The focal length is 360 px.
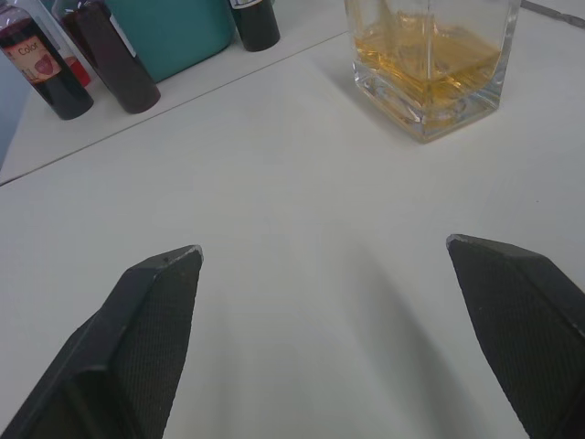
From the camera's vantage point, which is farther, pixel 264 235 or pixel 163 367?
pixel 264 235

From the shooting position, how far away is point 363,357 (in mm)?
137

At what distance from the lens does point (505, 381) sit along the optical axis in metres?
0.075

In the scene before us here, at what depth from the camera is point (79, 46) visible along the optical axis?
284 mm

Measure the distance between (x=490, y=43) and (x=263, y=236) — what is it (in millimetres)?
157

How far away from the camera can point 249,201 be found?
0.212 metres

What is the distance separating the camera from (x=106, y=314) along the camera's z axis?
6.3 centimetres

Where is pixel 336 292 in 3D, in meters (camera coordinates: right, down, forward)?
(0.019, 0.032, 0.158)

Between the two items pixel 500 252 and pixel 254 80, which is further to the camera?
pixel 254 80

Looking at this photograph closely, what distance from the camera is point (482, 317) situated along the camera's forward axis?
0.084 m

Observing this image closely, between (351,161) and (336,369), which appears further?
(351,161)

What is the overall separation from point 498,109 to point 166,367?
0.223 metres

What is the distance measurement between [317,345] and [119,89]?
11.14 inches

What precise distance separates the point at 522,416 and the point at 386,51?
0.198 metres

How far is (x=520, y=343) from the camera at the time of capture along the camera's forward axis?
0.230 ft

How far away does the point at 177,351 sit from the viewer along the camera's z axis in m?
0.080

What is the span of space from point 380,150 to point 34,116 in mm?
415

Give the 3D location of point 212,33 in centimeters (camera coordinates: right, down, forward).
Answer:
(-7.6, -17.7, 34.0)

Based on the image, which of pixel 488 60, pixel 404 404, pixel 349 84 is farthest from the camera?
pixel 349 84

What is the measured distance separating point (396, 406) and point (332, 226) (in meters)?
0.088

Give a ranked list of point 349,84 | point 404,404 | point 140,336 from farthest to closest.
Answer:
point 349,84 → point 404,404 → point 140,336

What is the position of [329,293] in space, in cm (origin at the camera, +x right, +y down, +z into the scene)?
(1.6, 3.2, 15.9)

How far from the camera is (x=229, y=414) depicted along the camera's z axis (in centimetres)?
13.0
